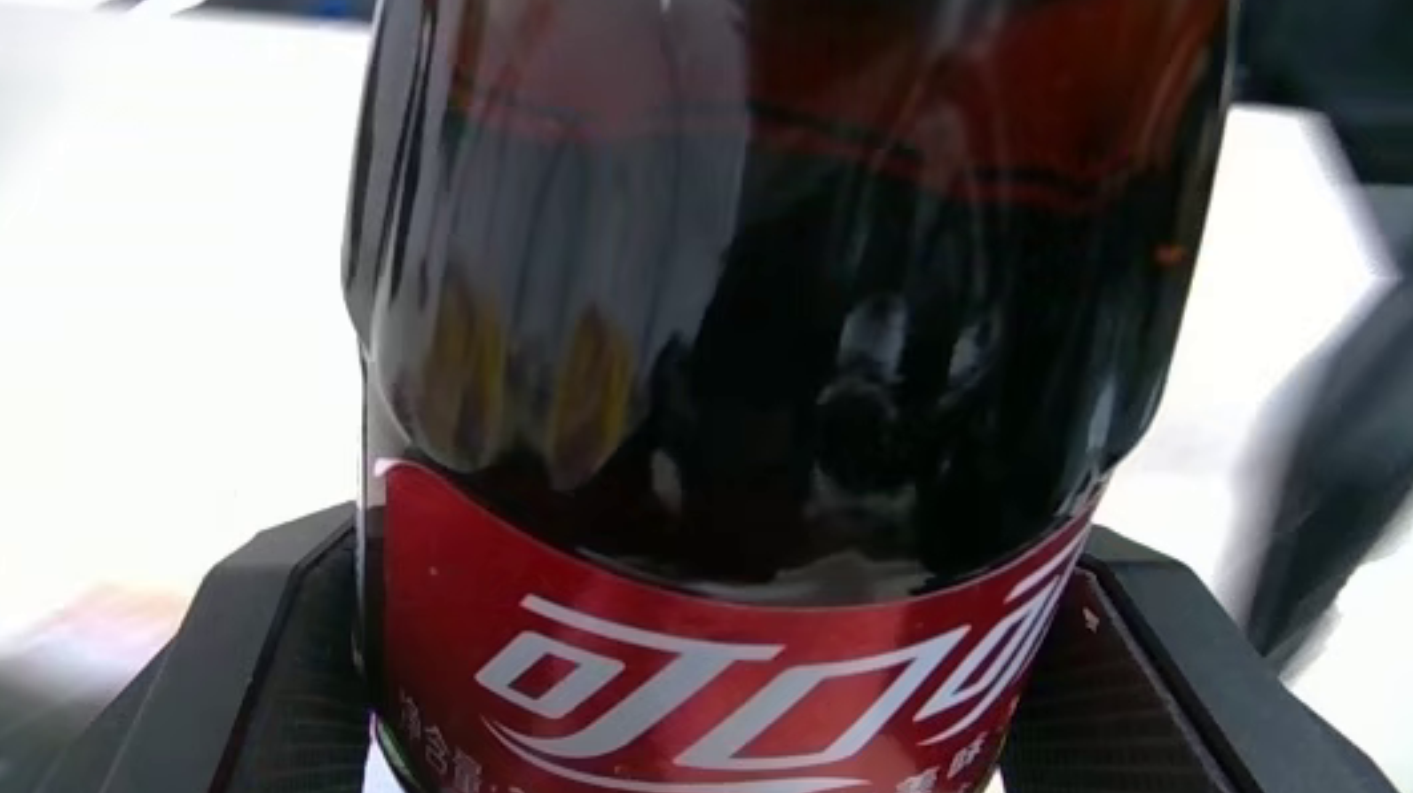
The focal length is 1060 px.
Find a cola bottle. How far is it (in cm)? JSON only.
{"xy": [637, 560], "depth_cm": 5.8}
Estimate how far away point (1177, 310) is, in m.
0.061
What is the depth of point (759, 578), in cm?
5.8
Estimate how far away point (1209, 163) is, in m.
0.062
